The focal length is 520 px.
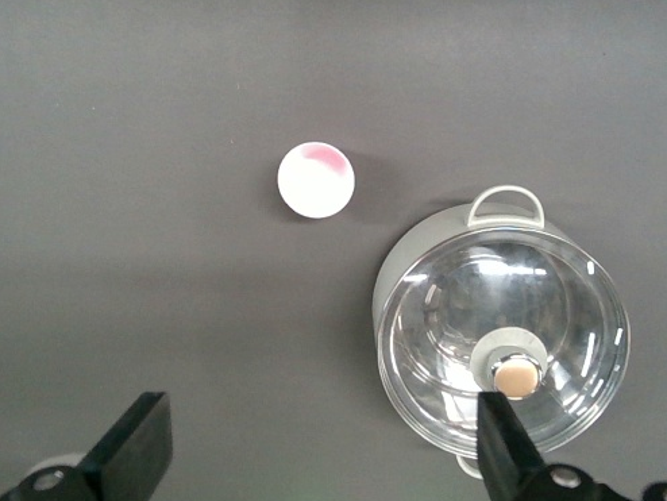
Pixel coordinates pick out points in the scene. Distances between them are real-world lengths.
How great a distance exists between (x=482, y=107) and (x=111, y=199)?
1.457 feet

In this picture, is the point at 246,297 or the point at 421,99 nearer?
the point at 421,99

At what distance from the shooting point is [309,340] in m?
0.655

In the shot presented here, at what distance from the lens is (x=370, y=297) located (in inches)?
25.05

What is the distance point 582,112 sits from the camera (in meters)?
0.564

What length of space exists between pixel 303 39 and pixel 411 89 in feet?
0.429

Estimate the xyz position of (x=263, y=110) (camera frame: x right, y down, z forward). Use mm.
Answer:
(-78, -159, 586)

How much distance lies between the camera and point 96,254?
0.643 meters

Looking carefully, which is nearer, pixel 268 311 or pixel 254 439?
pixel 268 311

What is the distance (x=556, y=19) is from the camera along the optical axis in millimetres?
541

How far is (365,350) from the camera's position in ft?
2.145

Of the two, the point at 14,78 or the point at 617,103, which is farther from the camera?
the point at 14,78

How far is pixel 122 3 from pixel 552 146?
1.654 ft

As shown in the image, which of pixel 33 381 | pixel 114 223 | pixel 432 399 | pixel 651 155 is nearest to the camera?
pixel 432 399

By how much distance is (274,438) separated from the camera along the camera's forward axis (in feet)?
2.274

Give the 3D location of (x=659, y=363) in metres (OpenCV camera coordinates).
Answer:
(0.401, 0.139, 0.633)

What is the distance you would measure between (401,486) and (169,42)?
62.1 centimetres

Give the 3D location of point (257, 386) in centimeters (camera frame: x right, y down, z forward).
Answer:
(-9.7, 17.3, 67.5)

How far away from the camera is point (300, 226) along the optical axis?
2.030ft

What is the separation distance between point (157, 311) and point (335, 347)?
22.6 cm

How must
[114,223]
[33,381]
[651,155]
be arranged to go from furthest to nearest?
[33,381] > [114,223] > [651,155]

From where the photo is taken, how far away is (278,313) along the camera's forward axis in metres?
0.648

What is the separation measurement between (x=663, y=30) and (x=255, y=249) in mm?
513
